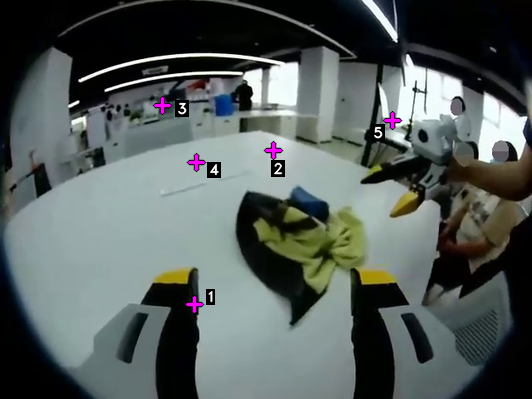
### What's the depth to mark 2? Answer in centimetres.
79.9 centimetres.

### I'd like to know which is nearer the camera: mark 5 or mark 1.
Mark 1.

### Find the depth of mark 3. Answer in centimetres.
420.4 centimetres.

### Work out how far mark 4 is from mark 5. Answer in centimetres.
435.1 centimetres.

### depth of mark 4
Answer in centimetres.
63.7 centimetres.

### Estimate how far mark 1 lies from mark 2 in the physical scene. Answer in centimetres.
77.6 centimetres.

